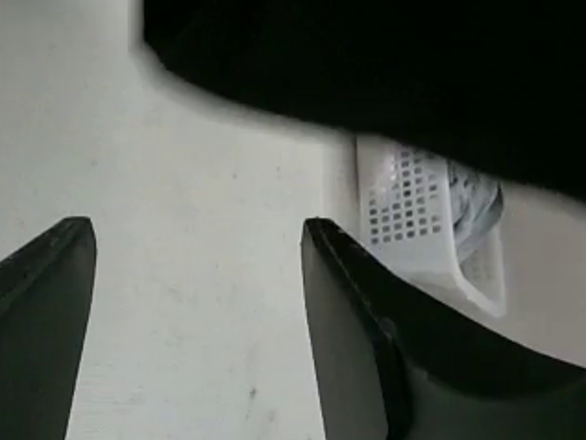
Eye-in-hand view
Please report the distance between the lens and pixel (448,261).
70.3 centimetres
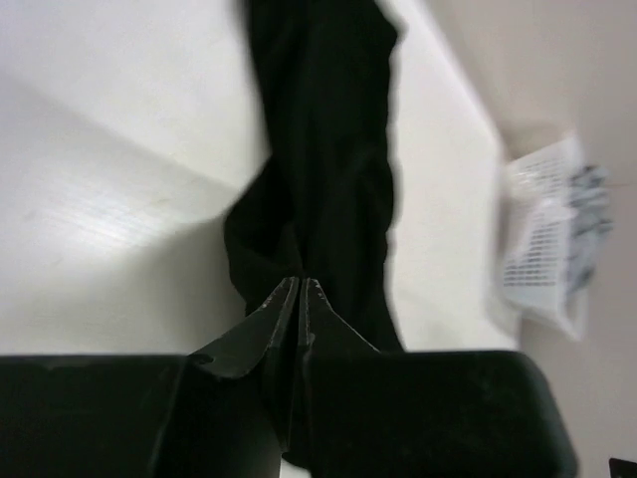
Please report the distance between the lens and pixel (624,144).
69.6 centimetres
